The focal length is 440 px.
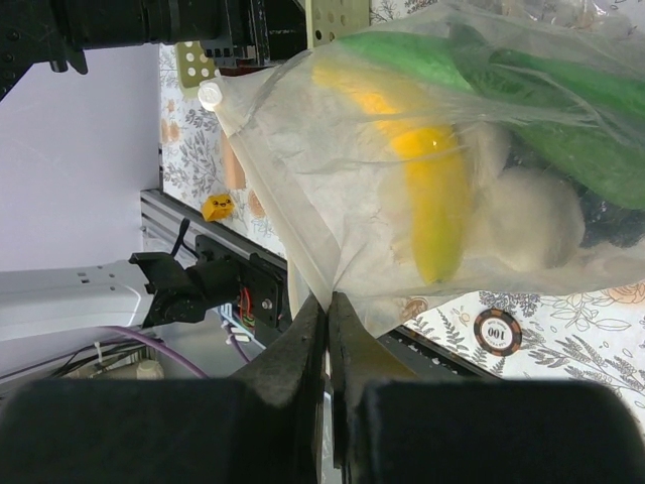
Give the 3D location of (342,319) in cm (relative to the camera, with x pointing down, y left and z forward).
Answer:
(2.0, -0.5, 11.4)

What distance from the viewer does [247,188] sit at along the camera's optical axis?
56.7 centimetres

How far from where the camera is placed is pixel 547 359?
328mm

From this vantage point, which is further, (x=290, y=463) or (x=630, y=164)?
(x=630, y=164)

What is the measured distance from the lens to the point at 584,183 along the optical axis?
22.9 cm

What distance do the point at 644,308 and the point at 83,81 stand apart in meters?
0.764

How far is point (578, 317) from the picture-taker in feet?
1.006

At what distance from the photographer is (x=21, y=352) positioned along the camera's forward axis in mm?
748

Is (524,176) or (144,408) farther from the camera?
(524,176)

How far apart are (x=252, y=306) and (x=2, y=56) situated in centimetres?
39.7

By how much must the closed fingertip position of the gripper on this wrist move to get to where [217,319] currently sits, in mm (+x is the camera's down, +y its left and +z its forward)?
(102, 168, 540)

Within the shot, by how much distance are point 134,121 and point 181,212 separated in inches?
7.73

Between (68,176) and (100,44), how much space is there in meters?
0.488

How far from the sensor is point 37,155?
0.669 metres

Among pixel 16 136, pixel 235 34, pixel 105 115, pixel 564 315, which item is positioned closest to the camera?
pixel 564 315

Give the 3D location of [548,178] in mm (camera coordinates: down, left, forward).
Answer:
(-33, -120, 228)

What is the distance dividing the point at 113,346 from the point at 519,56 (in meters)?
0.857

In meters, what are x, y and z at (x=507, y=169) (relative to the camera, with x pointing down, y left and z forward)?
(-0.038, -0.097, 0.226)

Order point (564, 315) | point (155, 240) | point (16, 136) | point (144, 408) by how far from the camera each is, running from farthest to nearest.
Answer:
point (155, 240) → point (16, 136) → point (564, 315) → point (144, 408)

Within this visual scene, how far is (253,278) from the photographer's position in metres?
0.577

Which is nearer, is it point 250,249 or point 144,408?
point 144,408

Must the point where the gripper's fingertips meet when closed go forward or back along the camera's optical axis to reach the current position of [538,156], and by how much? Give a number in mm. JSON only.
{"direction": "forward", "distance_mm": 78}

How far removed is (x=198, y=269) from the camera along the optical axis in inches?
22.40

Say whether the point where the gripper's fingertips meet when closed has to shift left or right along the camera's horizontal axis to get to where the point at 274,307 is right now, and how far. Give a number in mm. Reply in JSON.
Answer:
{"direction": "left", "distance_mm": 63}

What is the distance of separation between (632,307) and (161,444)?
1.088ft

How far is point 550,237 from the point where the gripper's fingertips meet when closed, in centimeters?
14.6

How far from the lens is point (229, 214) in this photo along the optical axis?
0.604m
